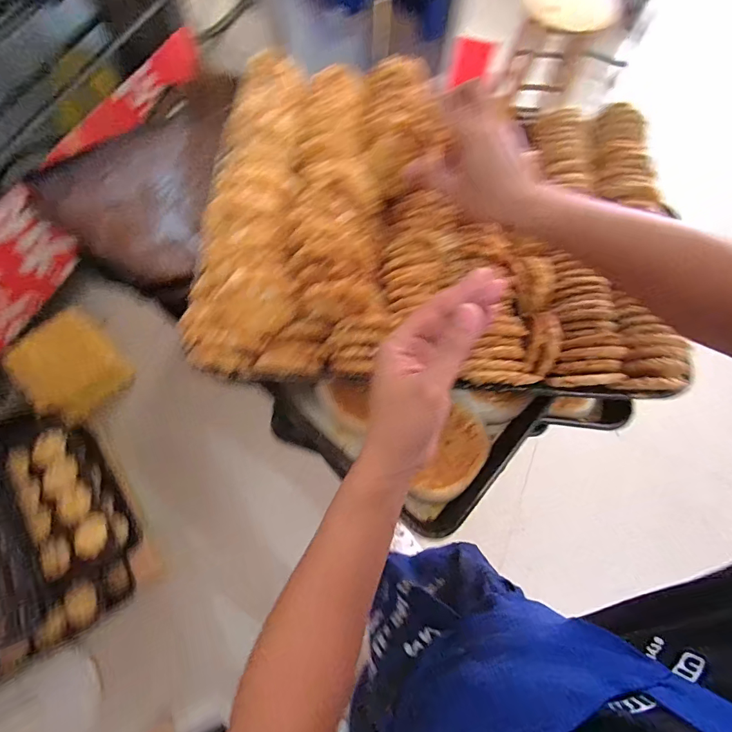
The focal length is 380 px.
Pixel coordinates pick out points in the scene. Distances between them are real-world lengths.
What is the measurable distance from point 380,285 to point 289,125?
8.01 inches

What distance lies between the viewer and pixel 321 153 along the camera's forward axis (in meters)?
0.44

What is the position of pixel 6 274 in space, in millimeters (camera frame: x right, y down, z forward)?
(-1163, -295, 1245)

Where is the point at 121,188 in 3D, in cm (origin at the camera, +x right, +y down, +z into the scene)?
(-60.5, -43.9, 95.2)

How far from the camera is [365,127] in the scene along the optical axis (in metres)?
0.44

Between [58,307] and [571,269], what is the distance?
1.65 m

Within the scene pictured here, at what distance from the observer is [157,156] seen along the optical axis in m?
1.00

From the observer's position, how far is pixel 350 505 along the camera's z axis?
300 millimetres

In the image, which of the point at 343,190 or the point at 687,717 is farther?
the point at 343,190

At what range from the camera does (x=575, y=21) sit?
1140mm

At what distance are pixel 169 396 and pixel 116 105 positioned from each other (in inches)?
39.59

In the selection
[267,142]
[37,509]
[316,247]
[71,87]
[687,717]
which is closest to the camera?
[687,717]

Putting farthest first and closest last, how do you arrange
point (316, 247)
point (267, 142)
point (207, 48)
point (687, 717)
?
point (207, 48) > point (267, 142) > point (316, 247) > point (687, 717)

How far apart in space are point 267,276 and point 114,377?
127.5 centimetres

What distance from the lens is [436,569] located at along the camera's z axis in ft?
2.22

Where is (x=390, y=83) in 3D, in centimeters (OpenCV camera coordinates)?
(3.0, -33.9, 46.2)

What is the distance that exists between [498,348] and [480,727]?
32.3 centimetres

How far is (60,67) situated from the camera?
4.189ft

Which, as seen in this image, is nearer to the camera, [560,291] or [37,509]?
[560,291]

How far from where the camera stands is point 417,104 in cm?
43.8

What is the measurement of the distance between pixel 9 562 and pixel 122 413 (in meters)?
0.64

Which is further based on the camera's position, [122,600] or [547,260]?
[122,600]

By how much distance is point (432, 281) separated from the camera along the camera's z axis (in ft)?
1.49
